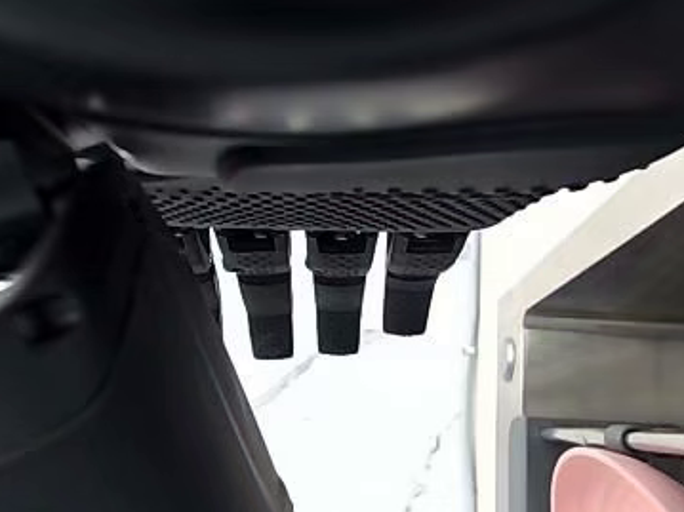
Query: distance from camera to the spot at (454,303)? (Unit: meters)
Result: That's 0.590 meters.
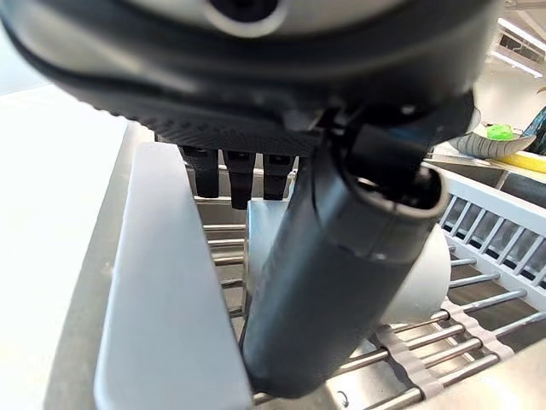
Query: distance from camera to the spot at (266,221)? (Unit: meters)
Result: That's 0.130 meters.
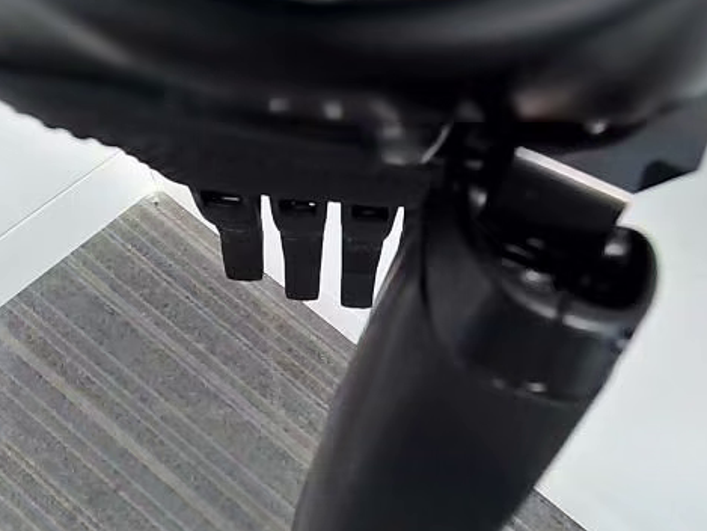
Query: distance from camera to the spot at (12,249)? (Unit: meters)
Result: That's 0.584 meters.
